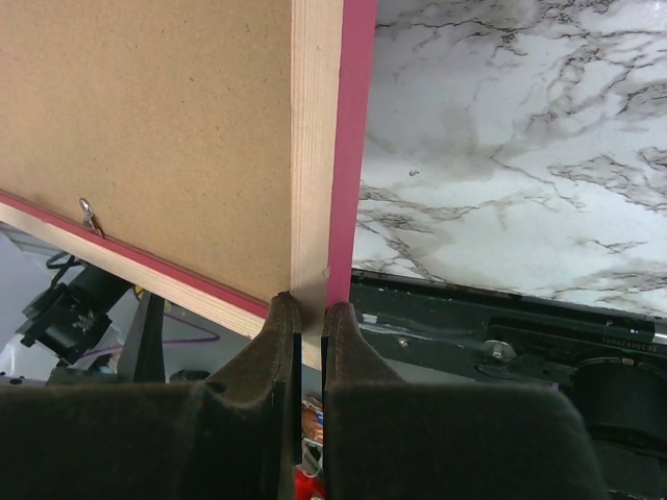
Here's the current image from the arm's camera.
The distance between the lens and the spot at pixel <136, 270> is 18.3 cm.
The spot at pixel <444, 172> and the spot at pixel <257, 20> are 17.6 cm apart.
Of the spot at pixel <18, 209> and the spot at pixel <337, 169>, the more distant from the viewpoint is the spot at pixel <18, 209>.
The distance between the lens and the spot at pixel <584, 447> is 3.1 cm.
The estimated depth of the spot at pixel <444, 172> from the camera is 25.8 cm.
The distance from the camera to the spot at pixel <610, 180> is 22.0 cm.
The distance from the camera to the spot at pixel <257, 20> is 10.7 cm.
